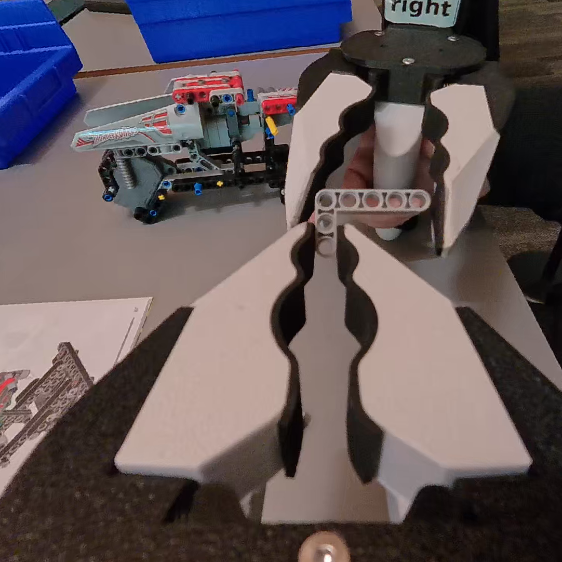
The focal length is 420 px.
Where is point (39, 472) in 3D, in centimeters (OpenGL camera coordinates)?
(-3.5, -2.9, -6.8)

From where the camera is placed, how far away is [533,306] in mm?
323

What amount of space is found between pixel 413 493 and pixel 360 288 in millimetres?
47

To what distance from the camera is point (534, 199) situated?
0.941 feet

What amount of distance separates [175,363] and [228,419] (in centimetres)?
1.8

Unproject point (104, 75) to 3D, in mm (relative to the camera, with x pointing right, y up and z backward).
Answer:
(-237, 285, -604)

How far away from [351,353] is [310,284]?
6.0cm

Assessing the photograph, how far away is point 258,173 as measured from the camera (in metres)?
0.33

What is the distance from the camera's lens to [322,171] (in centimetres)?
15.8

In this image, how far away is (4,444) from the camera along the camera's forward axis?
0.23 metres

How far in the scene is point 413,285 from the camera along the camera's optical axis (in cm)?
10.1

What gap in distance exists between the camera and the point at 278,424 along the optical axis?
0.07m

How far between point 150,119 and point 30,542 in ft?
0.91

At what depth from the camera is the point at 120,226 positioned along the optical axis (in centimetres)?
35.1

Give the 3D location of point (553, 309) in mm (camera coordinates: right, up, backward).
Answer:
(221, -22, -314)

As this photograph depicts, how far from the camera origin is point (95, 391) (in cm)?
8.1
